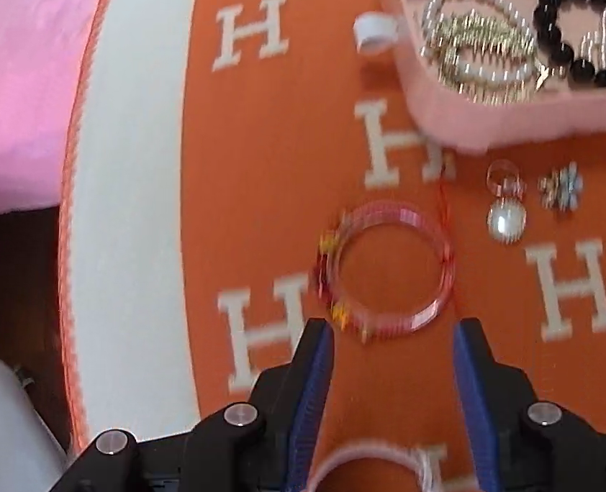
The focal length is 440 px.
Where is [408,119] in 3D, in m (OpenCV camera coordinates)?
(0.053, -0.065, 0.216)

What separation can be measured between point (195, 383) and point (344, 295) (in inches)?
3.33

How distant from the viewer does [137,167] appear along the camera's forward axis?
0.231 m

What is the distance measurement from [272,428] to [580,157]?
0.209m

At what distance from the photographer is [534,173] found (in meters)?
0.201

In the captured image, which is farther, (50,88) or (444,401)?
(50,88)

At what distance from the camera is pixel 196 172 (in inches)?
8.89

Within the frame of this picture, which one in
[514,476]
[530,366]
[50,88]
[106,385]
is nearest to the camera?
[514,476]

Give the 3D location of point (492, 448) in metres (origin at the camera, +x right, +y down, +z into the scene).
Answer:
(0.033, 0.038, 0.070)

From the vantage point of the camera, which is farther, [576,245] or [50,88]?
[50,88]

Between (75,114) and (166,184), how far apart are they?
0.090 meters

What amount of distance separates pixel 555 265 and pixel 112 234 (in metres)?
0.229

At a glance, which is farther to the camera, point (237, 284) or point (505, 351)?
point (237, 284)

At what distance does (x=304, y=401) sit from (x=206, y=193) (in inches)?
6.02

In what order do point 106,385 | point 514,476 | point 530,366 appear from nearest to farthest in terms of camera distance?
point 514,476, point 530,366, point 106,385

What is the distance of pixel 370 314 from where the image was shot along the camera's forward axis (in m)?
0.198

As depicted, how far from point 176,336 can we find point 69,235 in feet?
0.289

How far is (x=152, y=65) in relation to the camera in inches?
9.66

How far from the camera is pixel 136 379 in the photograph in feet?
0.682

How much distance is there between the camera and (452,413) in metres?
0.184

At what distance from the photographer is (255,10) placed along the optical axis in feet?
0.803

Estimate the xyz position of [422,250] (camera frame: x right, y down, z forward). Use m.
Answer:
(0.055, 0.002, 0.202)

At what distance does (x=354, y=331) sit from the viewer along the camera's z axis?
0.650 feet
